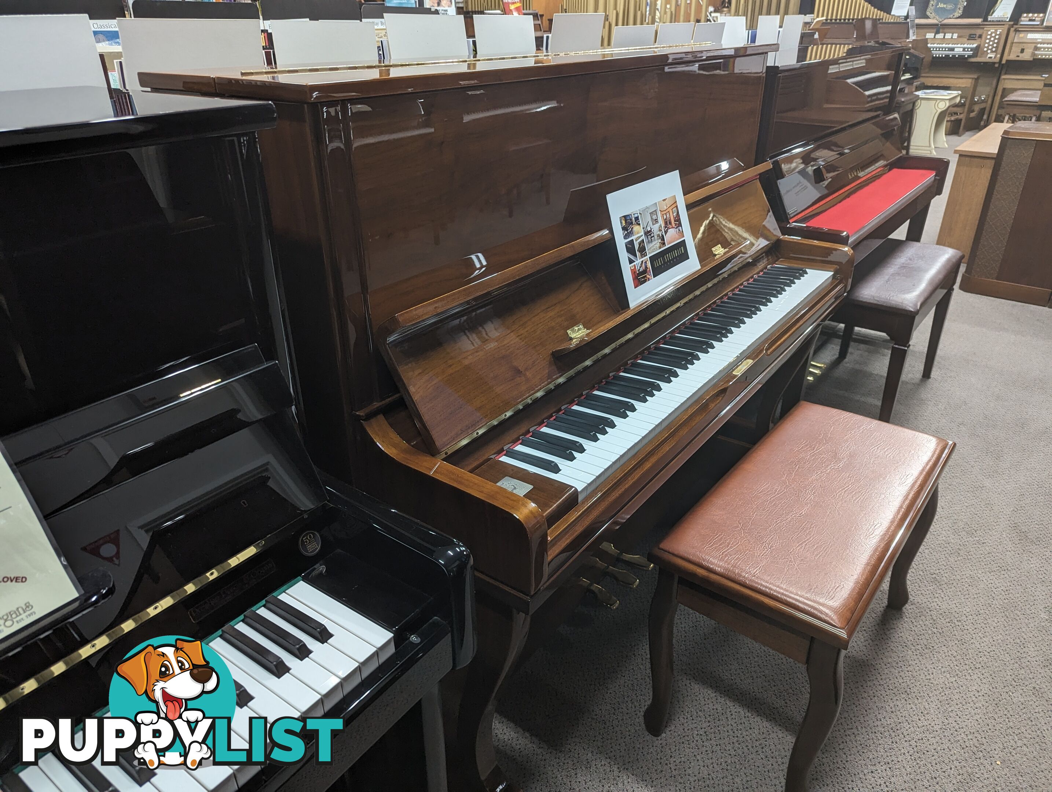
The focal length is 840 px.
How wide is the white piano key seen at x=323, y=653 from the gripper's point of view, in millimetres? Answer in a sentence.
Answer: It measures about 27 millimetres.
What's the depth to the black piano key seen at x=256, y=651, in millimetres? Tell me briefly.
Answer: Maybe 992 millimetres.
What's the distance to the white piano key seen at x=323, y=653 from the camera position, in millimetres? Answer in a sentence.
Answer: The camera is 1008 millimetres from the white piano key seen at x=323, y=653.
